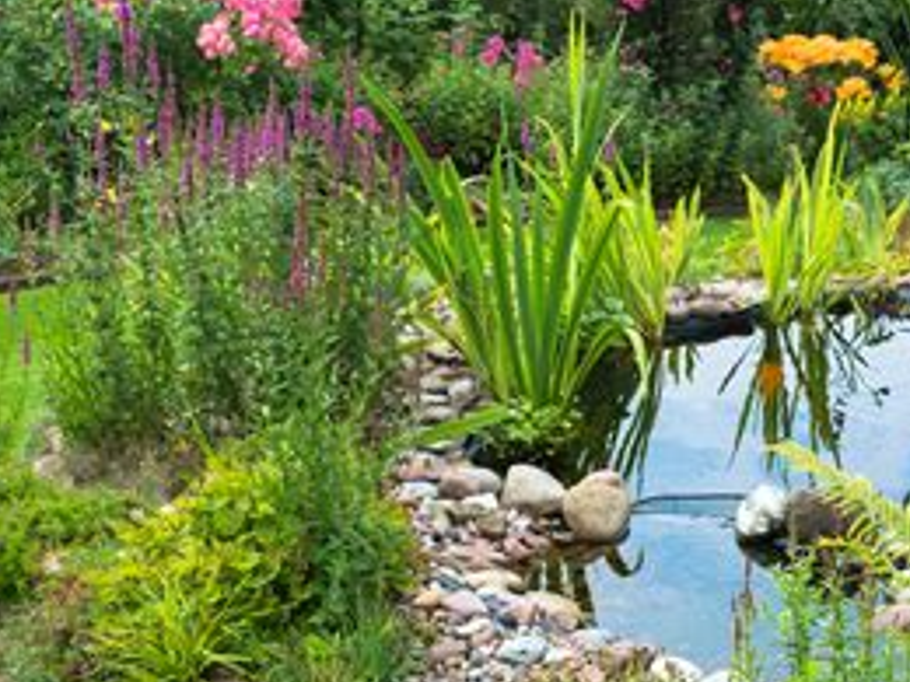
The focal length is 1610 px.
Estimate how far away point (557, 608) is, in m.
3.983
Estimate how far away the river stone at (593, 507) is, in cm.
475.0
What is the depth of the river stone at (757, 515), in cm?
469.1
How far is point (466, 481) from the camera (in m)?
4.859
